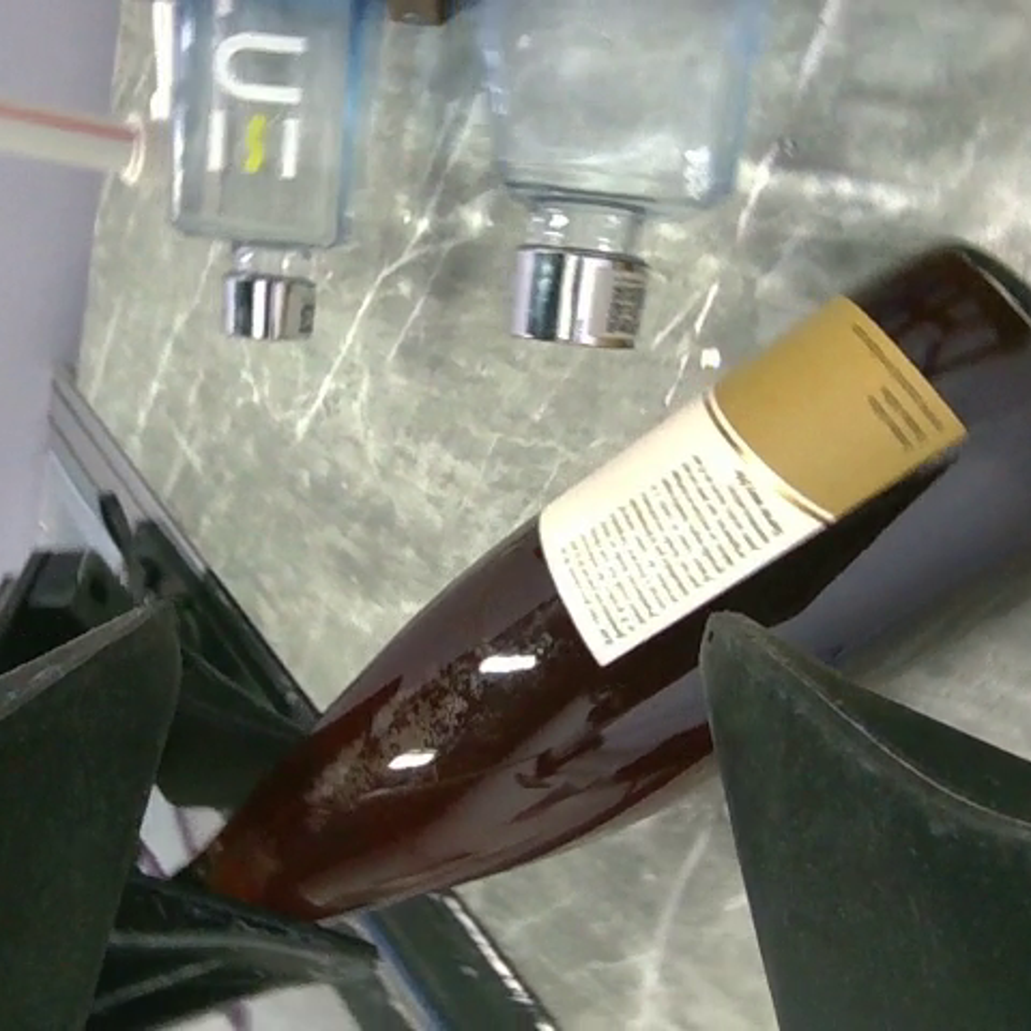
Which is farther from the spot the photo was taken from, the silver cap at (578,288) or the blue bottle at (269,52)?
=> blue bottle
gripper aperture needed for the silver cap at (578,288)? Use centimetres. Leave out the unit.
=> 2.1
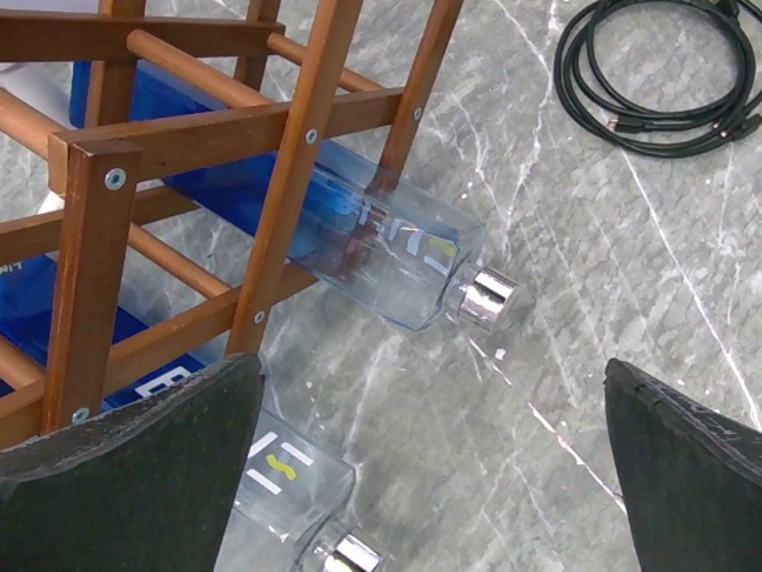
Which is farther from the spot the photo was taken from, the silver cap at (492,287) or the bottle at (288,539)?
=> silver cap
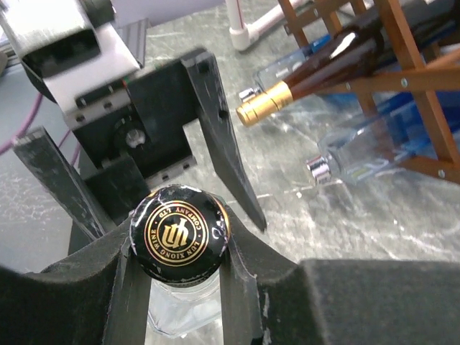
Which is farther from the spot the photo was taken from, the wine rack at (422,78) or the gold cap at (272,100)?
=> gold cap
